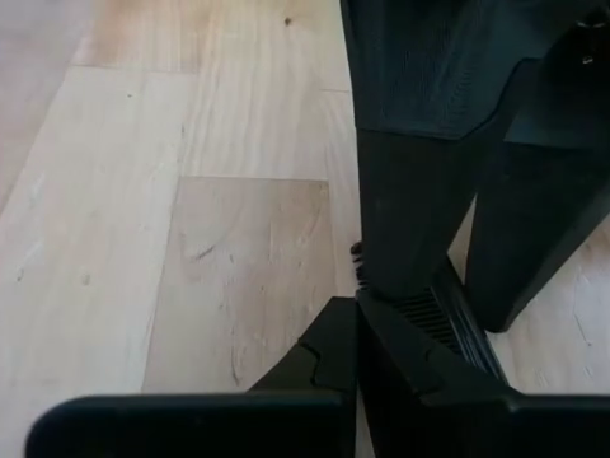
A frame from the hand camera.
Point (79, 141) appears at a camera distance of 0.14 m.
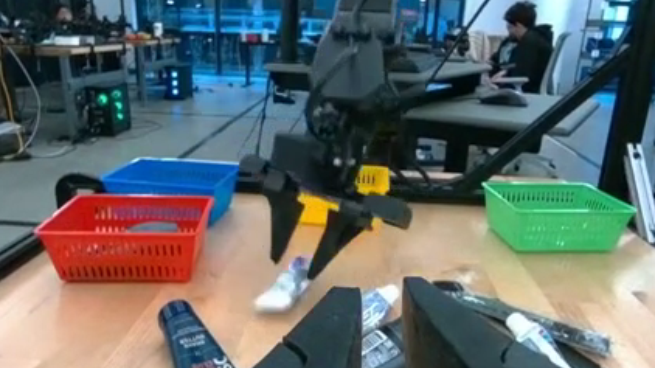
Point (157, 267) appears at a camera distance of 0.49 m.
